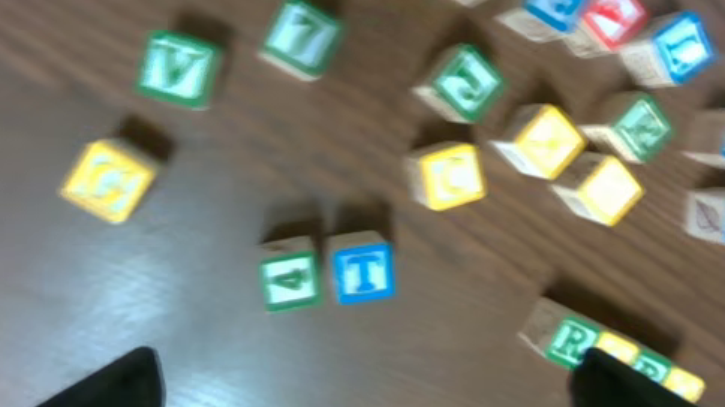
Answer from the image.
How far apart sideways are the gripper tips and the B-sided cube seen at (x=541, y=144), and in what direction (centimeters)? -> right by 9.8 centimeters
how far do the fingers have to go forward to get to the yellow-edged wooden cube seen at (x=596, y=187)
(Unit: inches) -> 7.2 inches
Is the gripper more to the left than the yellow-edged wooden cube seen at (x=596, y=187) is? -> yes
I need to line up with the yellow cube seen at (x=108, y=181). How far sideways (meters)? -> left by 0.120 meters
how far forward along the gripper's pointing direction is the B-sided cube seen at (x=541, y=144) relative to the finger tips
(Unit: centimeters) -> 18.3 centimeters
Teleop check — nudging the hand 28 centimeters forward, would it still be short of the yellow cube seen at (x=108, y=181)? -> no
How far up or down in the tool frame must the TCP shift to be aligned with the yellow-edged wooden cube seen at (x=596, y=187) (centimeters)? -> down by 4.1 centimeters
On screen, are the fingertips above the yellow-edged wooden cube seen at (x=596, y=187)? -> no
